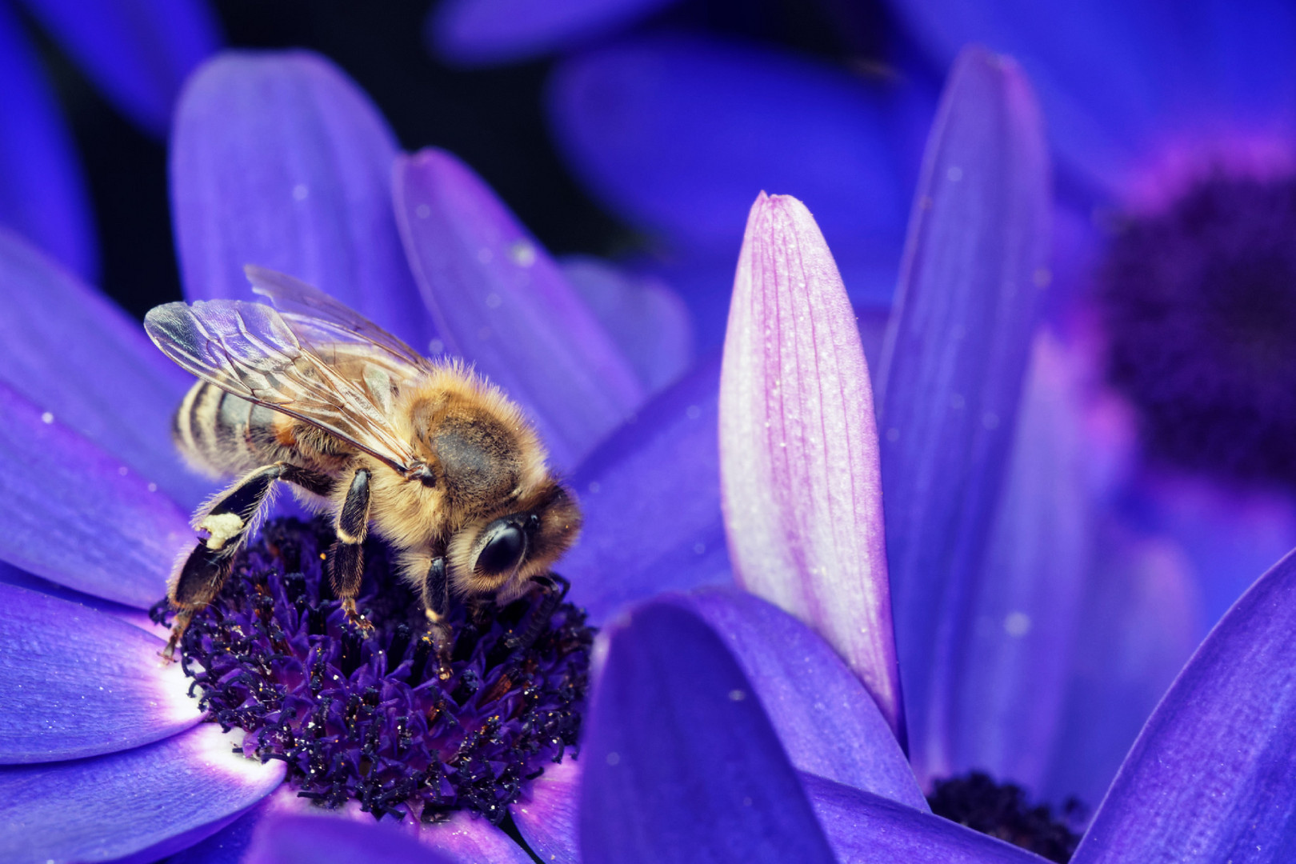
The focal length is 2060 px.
<question>How long is the flower disc florets located at (382,683) physically in centimeters? Just the number.</question>
<answer>1.3</answer>
<question>Along its longest axis, how long is the out-of-focus petal located at (957,370) in centimeters? Just the number.</question>
<answer>2.3</answer>
<question>Kindly provide the distance between the bee located at (358,454) and the out-of-focus petal located at (957,370). Answer in centimeters. Just the number.</question>
<answer>1.9</answer>
<question>Give me the depth of the out-of-focus petal located at (957,370). Answer in centimeters. Just the number.</question>
<answer>6.3</answer>
